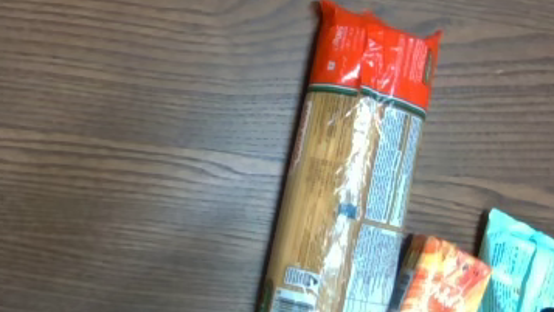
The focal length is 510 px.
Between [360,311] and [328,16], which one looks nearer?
[360,311]

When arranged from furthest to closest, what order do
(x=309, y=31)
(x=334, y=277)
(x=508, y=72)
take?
(x=508, y=72) → (x=309, y=31) → (x=334, y=277)

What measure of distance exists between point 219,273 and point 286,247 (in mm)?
52

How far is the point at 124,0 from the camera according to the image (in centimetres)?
34.7

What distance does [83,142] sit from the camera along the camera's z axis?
0.334 meters

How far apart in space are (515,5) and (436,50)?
9.7cm

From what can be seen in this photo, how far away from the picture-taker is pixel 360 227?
1.059ft

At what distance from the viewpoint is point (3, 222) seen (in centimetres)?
32.1

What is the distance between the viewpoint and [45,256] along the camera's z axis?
0.324 meters

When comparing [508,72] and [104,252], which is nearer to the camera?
[104,252]

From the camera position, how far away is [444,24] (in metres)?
0.388

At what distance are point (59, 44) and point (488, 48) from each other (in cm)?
31.4

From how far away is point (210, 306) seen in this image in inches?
13.36

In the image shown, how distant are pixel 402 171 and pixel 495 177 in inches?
3.68

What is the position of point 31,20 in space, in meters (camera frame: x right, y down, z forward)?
(-0.167, -0.092, 0.335)

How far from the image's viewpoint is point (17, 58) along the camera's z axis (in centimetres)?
33.1

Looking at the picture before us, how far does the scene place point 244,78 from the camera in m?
0.357

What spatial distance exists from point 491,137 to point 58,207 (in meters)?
0.315

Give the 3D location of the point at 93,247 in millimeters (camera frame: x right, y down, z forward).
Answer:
(-122, 61, 330)

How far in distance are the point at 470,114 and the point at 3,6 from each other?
1.121 ft

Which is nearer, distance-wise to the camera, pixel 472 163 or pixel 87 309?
pixel 87 309

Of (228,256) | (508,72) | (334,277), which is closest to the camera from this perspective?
(334,277)

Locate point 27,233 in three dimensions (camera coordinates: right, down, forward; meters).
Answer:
(-0.165, 0.051, 0.323)
